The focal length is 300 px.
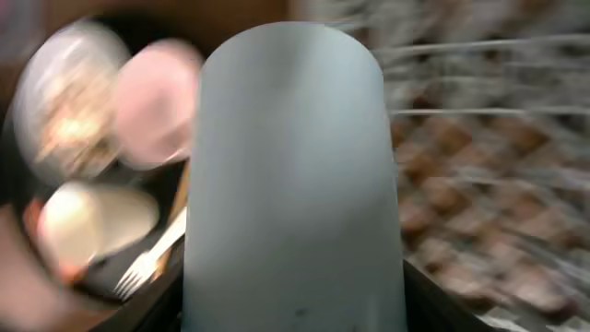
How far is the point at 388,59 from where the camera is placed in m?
0.27

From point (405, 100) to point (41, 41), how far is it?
492 mm

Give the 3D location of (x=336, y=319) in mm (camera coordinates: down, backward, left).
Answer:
(34, -65, -10)

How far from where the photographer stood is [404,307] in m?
0.08

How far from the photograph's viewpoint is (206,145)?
3.38 inches

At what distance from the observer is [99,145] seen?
370mm

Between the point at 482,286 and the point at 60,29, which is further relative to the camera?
the point at 60,29

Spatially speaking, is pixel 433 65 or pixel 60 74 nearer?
pixel 433 65

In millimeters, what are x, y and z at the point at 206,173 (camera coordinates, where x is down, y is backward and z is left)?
(2, -82, 23)

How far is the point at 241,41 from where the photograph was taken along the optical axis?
92 mm

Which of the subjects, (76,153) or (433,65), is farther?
(76,153)

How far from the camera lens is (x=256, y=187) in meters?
0.07

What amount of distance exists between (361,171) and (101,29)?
0.44m

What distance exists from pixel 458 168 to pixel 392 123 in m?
0.07

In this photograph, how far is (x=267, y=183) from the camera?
7.2 cm

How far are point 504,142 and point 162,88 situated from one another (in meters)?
0.35

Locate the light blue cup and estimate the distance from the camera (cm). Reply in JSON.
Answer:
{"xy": [290, 166], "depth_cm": 7.3}

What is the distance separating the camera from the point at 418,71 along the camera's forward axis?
0.27 meters
